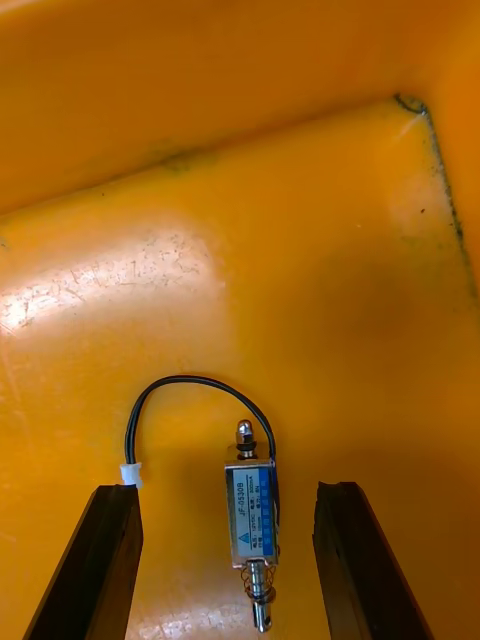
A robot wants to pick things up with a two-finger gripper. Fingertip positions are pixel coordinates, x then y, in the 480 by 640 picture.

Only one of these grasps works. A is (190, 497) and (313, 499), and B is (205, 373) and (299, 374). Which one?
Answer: A

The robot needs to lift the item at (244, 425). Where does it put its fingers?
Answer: [[193, 507], [310, 508]]

